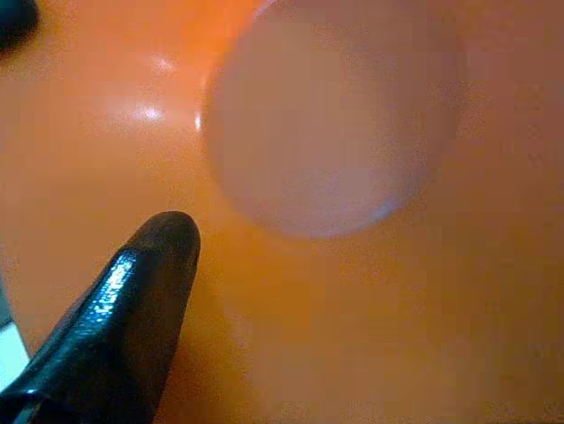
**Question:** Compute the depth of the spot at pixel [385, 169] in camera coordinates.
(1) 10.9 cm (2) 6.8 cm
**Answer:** (1)

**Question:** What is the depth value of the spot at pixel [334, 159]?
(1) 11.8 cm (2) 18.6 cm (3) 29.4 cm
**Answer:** (1)

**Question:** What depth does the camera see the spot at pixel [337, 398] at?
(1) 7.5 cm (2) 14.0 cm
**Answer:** (1)

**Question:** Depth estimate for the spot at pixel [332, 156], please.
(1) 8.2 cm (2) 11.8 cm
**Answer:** (2)

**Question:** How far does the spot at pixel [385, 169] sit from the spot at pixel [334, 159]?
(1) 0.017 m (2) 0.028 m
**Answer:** (1)

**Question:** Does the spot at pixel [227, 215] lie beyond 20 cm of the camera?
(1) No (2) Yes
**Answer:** (1)

